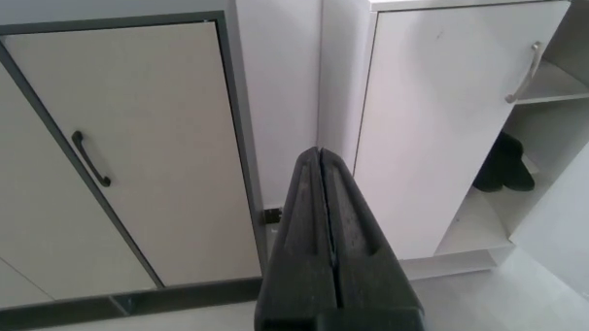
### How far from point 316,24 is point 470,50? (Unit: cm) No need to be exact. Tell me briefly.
Just about 35 cm.

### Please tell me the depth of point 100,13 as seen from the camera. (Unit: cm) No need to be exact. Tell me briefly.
Maybe 38 cm.

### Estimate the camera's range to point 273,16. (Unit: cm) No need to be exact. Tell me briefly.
Close to 67 cm.

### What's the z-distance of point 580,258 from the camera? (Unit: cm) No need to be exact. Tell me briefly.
About 76 cm.

